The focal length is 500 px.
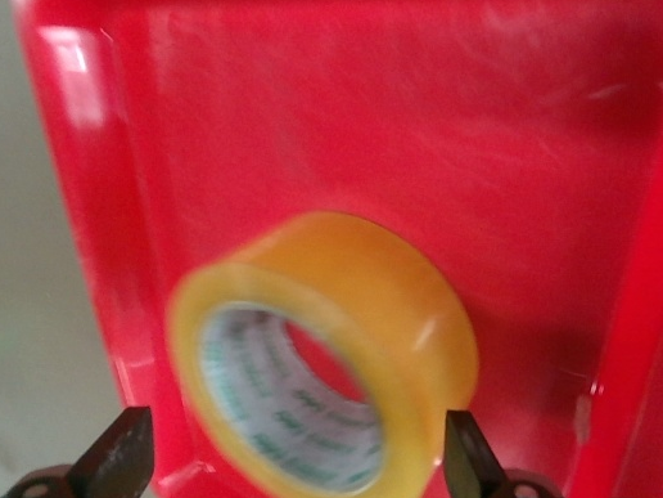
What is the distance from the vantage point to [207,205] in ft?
0.77

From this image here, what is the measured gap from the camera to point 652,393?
137 millimetres

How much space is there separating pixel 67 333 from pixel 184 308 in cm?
25.1

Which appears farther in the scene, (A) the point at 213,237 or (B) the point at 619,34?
(A) the point at 213,237

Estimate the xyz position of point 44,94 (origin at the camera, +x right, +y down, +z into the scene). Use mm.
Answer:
(-128, -69, 220)

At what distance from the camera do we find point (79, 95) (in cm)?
22.4

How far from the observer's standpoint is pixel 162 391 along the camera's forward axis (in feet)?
1.02

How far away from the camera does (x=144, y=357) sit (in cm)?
29.4

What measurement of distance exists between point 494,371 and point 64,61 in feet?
0.72

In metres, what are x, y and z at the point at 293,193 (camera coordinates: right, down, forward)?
(-0.015, -0.023, 0.203)

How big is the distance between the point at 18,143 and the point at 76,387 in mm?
213

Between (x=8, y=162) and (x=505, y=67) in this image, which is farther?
(x=8, y=162)

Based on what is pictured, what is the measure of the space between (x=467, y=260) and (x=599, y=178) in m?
0.05

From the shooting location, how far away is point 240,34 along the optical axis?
7.28 inches

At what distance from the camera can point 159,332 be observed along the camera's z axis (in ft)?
0.97

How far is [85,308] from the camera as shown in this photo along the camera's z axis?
350mm

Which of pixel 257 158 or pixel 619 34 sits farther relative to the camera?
pixel 257 158

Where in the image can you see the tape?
(334,368)
